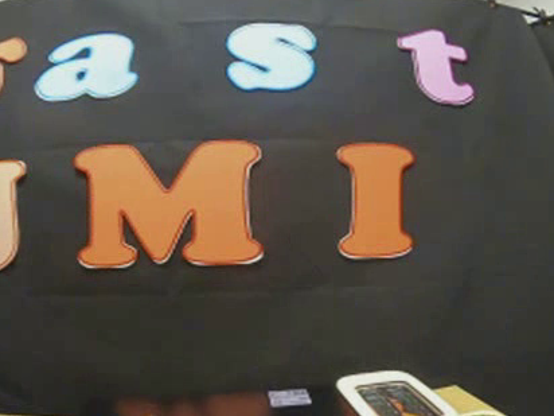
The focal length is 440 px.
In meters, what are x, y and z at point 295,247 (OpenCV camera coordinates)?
(0.037, 0.092, 0.905)

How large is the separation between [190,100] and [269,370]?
686 mm

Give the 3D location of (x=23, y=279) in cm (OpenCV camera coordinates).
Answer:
(-55.9, 15.9, 84.0)

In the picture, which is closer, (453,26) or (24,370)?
(24,370)

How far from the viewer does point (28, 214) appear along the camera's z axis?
847 mm

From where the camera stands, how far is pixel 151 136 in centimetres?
89.3

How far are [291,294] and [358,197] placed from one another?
0.903 ft

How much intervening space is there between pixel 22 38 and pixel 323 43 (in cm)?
72.6

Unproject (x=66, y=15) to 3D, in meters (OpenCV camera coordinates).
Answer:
(-0.503, -0.563, 0.888)

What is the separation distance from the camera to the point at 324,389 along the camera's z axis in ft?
1.756

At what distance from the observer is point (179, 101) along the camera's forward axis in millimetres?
907

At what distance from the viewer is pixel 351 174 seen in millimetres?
931

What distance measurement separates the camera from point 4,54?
860 millimetres

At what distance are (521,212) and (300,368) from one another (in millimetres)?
692

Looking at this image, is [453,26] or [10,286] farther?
[453,26]

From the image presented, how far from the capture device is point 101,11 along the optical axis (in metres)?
0.899

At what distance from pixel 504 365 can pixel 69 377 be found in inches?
41.37

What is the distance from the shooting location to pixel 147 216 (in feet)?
2.884

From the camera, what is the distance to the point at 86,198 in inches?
34.26

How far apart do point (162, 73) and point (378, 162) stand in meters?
0.522
